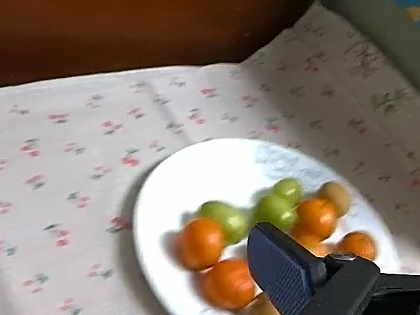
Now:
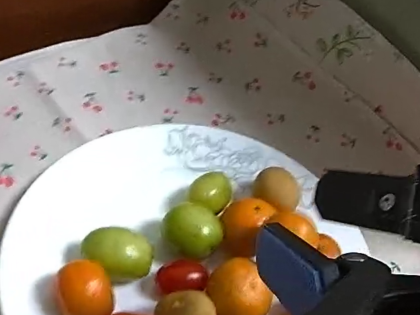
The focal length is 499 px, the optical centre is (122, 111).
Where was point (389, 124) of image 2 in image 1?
[416, 166]
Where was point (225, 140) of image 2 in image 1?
[297, 159]
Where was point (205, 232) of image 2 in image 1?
[286, 216]
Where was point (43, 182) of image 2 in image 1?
[164, 167]
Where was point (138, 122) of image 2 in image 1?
[232, 135]
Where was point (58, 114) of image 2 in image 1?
[171, 120]
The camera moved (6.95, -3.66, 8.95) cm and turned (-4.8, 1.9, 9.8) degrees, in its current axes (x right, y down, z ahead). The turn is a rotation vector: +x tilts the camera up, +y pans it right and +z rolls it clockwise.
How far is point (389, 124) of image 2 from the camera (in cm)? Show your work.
Match in image 1: (416, 166)
Lens distortion: too large to triangulate
Depth ≈ 30.5 cm
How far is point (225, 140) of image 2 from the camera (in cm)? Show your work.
Match in image 1: (297, 159)
Lens distortion: too large to triangulate
Depth ≈ 31.8 cm
